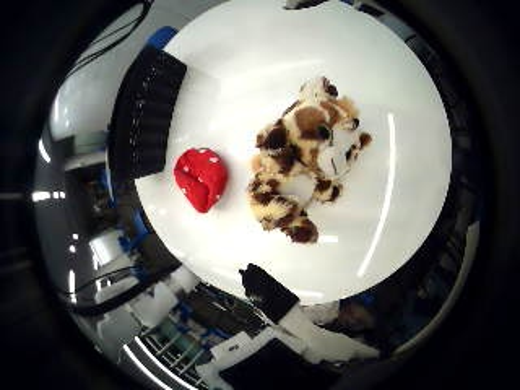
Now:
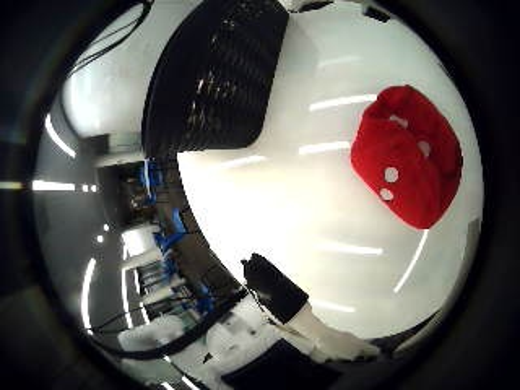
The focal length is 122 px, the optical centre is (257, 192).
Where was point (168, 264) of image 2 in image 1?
[137, 269]
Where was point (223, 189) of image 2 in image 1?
[155, 193]
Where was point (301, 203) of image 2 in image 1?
[180, 200]
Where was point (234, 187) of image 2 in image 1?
[159, 192]
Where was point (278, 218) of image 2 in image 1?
[175, 208]
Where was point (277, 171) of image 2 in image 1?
[171, 185]
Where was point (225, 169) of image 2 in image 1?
[155, 182]
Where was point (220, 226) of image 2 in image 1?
[157, 216]
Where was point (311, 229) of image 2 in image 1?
[185, 213]
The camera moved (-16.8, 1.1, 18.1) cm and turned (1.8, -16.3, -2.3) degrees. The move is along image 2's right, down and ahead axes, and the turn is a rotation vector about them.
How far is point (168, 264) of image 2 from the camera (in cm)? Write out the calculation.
In image 1: (137, 269)
Lens distortion: too large to triangulate
Depth ~ 441.9 cm
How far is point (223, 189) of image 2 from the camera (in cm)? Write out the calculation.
In image 1: (155, 193)
Lens distortion: too large to triangulate
Depth ~ 24.1 cm
